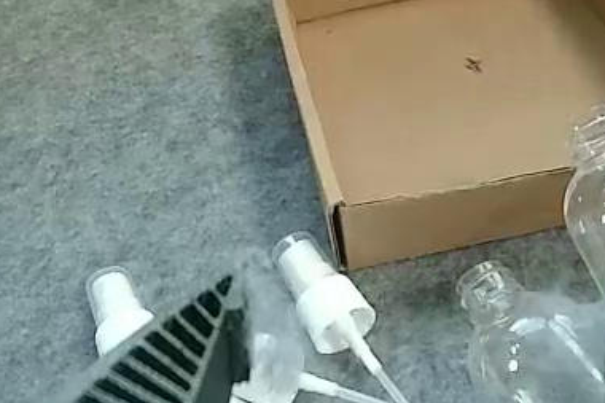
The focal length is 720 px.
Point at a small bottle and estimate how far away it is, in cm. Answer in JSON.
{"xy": [530, 360], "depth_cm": 23.4}
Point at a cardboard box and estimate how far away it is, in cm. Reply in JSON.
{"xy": [452, 42], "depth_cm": 33.2}
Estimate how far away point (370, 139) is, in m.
0.301
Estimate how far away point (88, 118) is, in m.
0.336
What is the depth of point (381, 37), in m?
0.339
